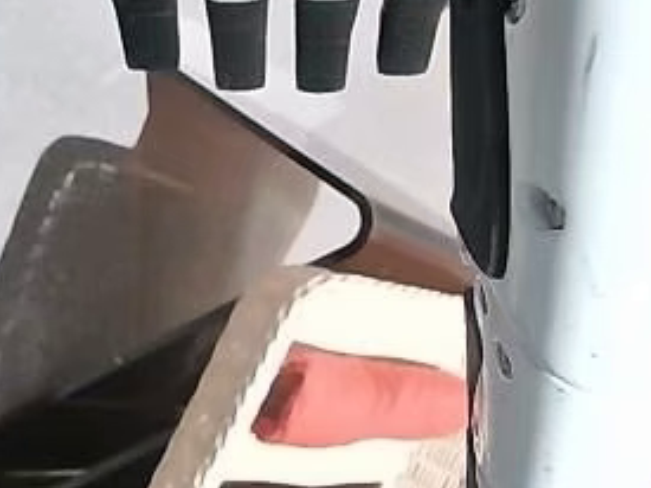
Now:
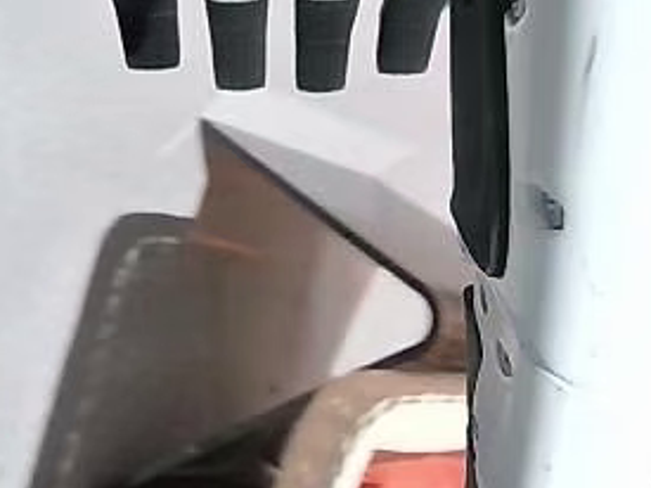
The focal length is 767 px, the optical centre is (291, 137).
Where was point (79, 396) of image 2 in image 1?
[2, 314]
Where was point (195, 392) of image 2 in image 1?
[118, 321]
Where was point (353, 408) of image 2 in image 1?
[288, 286]
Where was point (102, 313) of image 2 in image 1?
[34, 234]
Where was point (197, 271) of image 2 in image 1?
[129, 200]
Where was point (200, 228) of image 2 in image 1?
[139, 159]
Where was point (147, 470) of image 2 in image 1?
[65, 396]
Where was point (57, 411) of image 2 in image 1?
out of view
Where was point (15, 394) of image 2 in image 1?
out of view
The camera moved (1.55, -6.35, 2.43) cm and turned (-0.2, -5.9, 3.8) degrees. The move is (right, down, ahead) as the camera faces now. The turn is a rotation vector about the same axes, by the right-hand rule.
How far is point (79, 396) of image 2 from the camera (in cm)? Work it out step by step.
Match in image 1: (2, 314)
Lens distortion: small
Without the rotation = (2, 314) rotated by (0.2, 5.9, -3.8) degrees = (101, 321)
Disparity in y = 321 − 396 = -75 px
Pixels from centre = 321 − 137 = 184 px
Depth = (focal length × move down − pixels from centre × move ahead) ÷ disparity = (767 × (-6.35) − 184 × 2.43) ÷ (-75) = (-4870.45 − 447.12) ÷ (-75) = -5317.57 ÷ (-75) = 70.9 cm
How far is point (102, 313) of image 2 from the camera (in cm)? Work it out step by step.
Match in image 1: (34, 234)
Lens distortion: small
Without the rotation = (34, 234) rotated by (0.2, 5.9, -3.8) degrees = (126, 242)
Disparity in y = 242 − 313 = -71 px
Pixels from centre = 242 − 137 = 105 px
Depth = (focal length × move down − pixels from centre × move ahead) ÷ disparity = (767 × (-6.35) − 105 × 2.43) ÷ (-71) = (-4870.45 − 255.15) ÷ (-71) = -5125.6 ÷ (-71) = 72.2 cm
